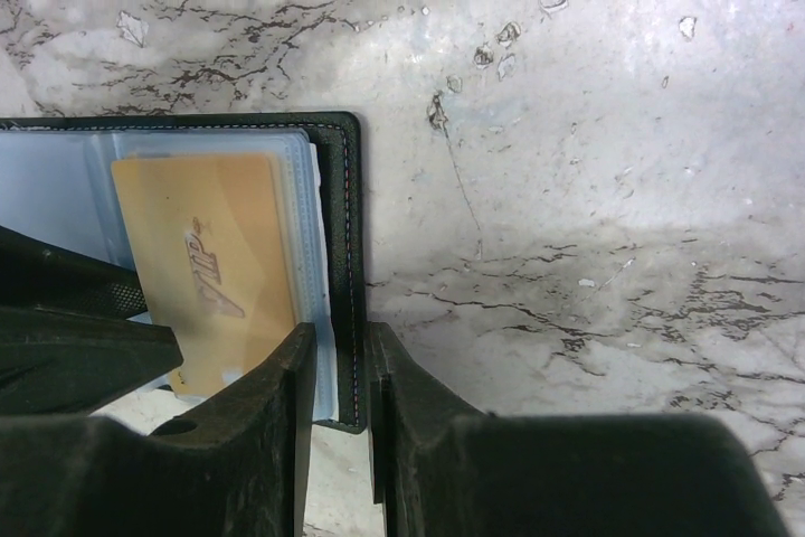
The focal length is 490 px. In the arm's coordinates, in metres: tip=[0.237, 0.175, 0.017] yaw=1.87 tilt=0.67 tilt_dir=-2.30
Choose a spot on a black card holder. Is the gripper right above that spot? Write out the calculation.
Black card holder: at (331, 128)
Going straight down, the gripper lands at: (343, 329)
Error right in the picture ≈ -0.002 m
Error up in the picture ≈ 0.060 m
Picture right, in the arm's axes = (cos(yaw), sin(yaw)) = (cos(1.87), sin(1.87)) = (-0.295, 0.956)
Picture up, in the arm's axes = (-sin(yaw), cos(yaw)) = (-0.956, -0.295)
Move = error right × picture right + error up × picture up = -0.002 × (-0.295, 0.956) + 0.060 × (-0.956, -0.295) = (-0.057, -0.020) m
New position = tip + move = (0.237, 0.175) + (-0.057, -0.020) = (0.180, 0.155) m
Length of the move = √((-0.057)² + (-0.020)²) = 0.060 m
Lined up (within 0.02 m)? 0.060 ≥ 0.02, so no
